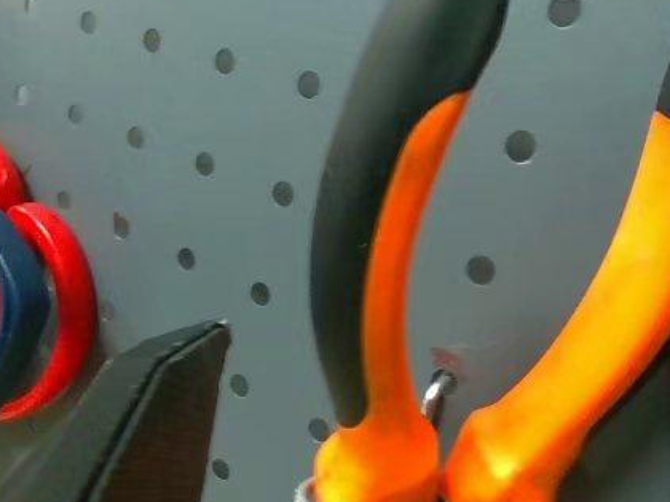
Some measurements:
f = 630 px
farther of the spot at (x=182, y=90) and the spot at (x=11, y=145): the spot at (x=11, y=145)
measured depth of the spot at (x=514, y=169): 0.114m
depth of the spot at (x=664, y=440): 0.102m
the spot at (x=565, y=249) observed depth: 0.109m
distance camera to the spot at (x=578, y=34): 0.107m
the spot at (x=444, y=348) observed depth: 0.123m
